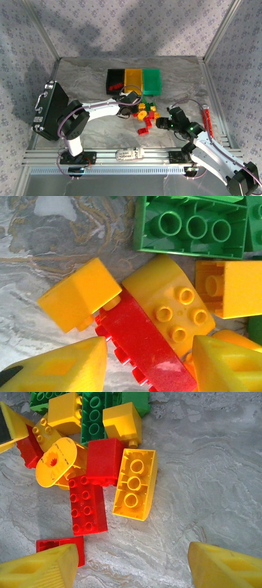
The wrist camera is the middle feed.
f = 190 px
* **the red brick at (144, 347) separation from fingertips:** 0.4 cm
